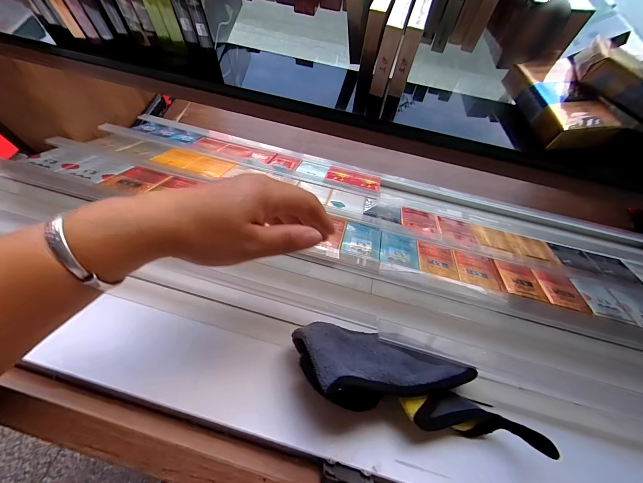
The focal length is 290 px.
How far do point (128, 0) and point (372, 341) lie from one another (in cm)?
35.8

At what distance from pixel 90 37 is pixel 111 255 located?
24.4 cm

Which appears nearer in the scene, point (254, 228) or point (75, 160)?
point (254, 228)

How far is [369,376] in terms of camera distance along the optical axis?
211 millimetres

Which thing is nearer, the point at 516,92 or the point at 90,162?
the point at 516,92

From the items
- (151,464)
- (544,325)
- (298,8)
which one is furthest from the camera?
(544,325)

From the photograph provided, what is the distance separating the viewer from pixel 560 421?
264mm

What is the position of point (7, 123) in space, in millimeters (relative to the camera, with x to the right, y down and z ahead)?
(-475, -179, 434)

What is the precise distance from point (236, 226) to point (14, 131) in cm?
52.2

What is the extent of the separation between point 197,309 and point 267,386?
0.351ft

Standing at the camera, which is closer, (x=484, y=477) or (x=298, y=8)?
(x=484, y=477)

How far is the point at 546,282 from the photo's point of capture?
1.329ft

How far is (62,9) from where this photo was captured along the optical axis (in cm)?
24.6

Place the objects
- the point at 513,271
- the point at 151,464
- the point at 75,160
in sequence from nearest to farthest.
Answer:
the point at 151,464 → the point at 513,271 → the point at 75,160

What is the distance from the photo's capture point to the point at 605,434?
10.35 inches

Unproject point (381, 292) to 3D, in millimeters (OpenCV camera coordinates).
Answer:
(75, 64, 361)

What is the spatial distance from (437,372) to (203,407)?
0.192 m

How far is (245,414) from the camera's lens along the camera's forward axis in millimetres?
225

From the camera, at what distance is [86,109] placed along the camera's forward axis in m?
0.569

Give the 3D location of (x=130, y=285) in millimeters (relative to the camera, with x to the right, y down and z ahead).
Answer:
(-195, 45, 293)

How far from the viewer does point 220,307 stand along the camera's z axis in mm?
297

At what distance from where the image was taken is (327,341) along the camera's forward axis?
0.235 metres

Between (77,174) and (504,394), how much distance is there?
61.6cm
